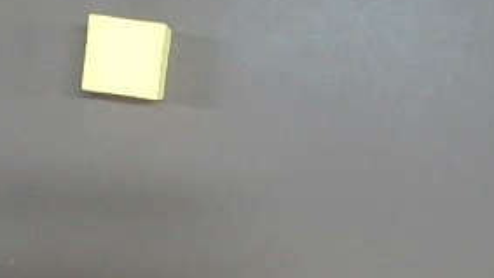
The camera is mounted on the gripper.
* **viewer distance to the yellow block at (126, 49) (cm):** 54
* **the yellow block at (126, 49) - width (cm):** 7
